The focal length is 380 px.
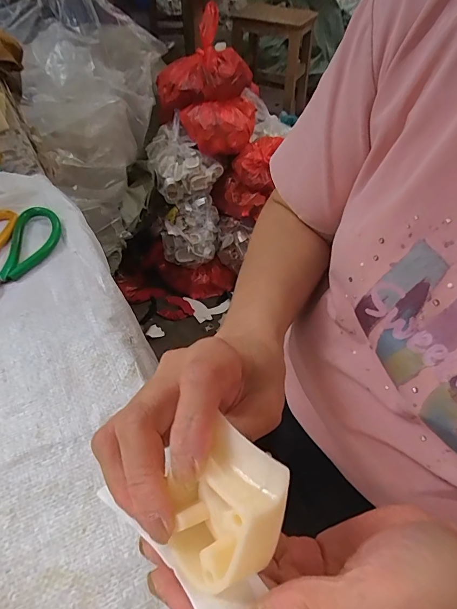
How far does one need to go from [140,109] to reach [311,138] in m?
0.942

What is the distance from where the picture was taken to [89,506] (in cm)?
25.5

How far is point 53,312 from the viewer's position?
1.154 ft

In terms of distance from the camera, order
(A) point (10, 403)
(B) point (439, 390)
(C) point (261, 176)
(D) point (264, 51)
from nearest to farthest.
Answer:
(B) point (439, 390) < (A) point (10, 403) < (C) point (261, 176) < (D) point (264, 51)

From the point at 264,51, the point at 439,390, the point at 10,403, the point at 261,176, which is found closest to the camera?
the point at 439,390

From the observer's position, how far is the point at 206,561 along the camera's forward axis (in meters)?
0.143

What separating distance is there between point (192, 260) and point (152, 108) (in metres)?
0.474

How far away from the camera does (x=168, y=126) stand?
3.905 feet

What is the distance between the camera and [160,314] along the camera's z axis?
1.210m

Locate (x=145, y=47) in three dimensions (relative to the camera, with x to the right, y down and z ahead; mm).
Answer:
(-250, -773, 1132)

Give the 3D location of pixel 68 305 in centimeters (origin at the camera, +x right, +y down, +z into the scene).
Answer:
(-15.2, 0.1, 35.6)

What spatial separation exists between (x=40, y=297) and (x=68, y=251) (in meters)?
0.061

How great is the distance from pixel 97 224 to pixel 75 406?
31.69 inches

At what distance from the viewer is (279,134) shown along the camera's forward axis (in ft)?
3.970

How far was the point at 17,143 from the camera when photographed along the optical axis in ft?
1.734

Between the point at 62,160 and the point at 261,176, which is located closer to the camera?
the point at 62,160

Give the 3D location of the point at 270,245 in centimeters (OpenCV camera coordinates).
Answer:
(3.7, -5.1, 32.9)

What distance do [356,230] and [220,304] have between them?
1023mm

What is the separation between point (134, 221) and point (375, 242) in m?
0.995

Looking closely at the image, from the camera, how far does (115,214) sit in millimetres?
1058

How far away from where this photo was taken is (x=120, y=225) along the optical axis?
1.066 m

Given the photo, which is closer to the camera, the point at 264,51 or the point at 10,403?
the point at 10,403

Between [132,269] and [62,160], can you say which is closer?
[62,160]
